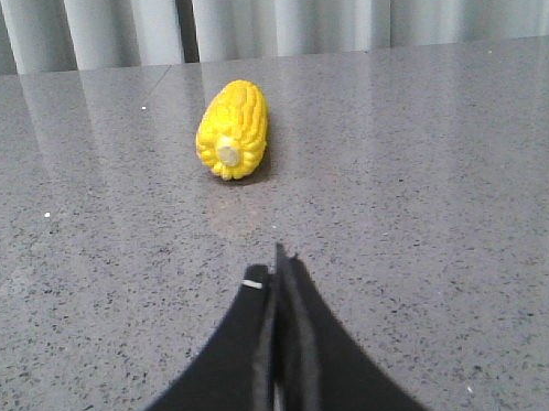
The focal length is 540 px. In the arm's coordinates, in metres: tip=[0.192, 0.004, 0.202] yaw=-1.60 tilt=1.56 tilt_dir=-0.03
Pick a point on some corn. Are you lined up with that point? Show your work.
Corn: at (230, 140)
Going straight down, the gripper lands: below the image
Offset right in the image ≈ -0.036 m
Offset up in the image ≈ 0.258 m
Image right, in the arm's axes = (cos(yaw), sin(yaw)) = (cos(-1.60), sin(-1.60)) = (-0.029, -1.000)
Image up, in the arm's axes = (-sin(yaw), cos(yaw)) = (1.000, -0.029)
Move = offset right × image right + offset up × image up = -0.036 × (-0.029, -1.000) + 0.258 × (1.000, -0.029) = (0.259, 0.029) m
Target = tip + move = (0.192, 0.004) + (0.259, 0.029) = (0.451, 0.033) m
Length of the move = √(0.259² + 0.029²) = 0.261 m
Lined up (within 0.02 m)? 0.261 ≥ 0.02, so no
